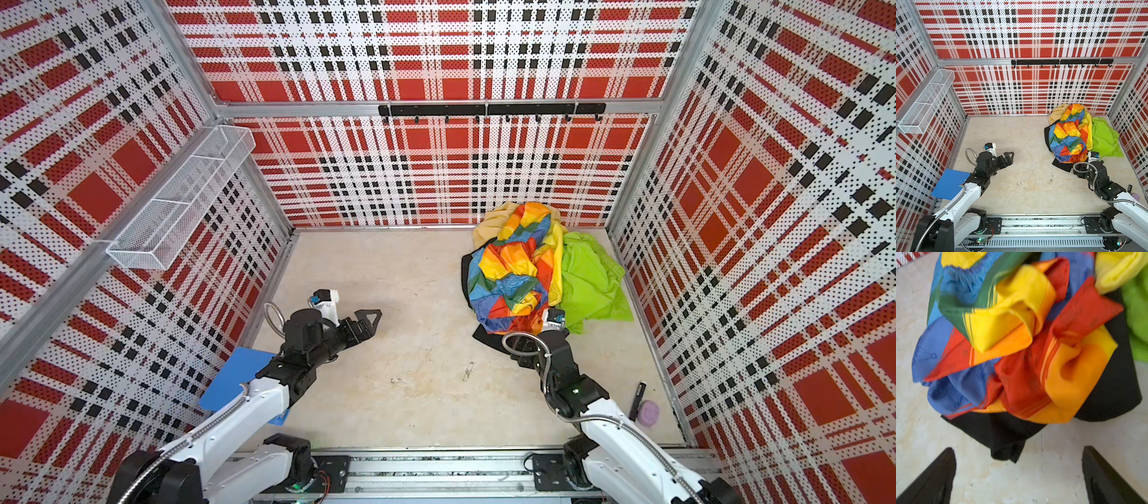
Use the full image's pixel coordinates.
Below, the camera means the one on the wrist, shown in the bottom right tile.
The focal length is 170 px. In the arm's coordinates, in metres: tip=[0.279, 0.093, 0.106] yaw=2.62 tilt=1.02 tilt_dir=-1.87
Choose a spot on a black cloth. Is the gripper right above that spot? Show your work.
Black cloth: pixel (1008, 436)
Spot straight below the gripper: (1051, 460)
Error right in the image: about -0.034 m
Error up in the image: about 0.019 m
Image right, in the arm's axes = (cos(yaw), sin(yaw)) = (cos(2.62), sin(2.62)) = (-0.867, 0.498)
Image up, in the arm's axes = (-sin(yaw), cos(yaw)) = (-0.498, -0.867)
Move = error right * image right + error up * image up = -0.034 * (-0.867, 0.498) + 0.019 * (-0.498, -0.867) = (0.020, -0.033) m
New position = tip + move = (0.279, 0.093) + (0.020, -0.033) = (0.299, 0.060) m
Length of the move = sqrt(0.020^2 + (-0.033)^2) = 0.039 m
Lined up (within 0.02 m)? 0.039 >= 0.02, so no
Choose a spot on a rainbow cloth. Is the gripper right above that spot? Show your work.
Rainbow cloth: pixel (1011, 322)
Spot straight below the gripper: (1051, 460)
Error right in the image: about -0.001 m
Error up in the image: about 0.079 m
Image right, in the arm's axes = (cos(yaw), sin(yaw)) = (cos(2.62), sin(2.62)) = (-0.867, 0.498)
Image up, in the arm's axes = (-sin(yaw), cos(yaw)) = (-0.498, -0.867)
Move = error right * image right + error up * image up = -0.001 * (-0.867, 0.498) + 0.079 * (-0.498, -0.867) = (-0.038, -0.069) m
New position = tip + move = (0.279, 0.093) + (-0.038, -0.069) = (0.241, 0.024) m
Length of the move = sqrt((-0.038)^2 + (-0.069)^2) = 0.079 m
Lined up (within 0.02 m)? 0.079 >= 0.02, so no
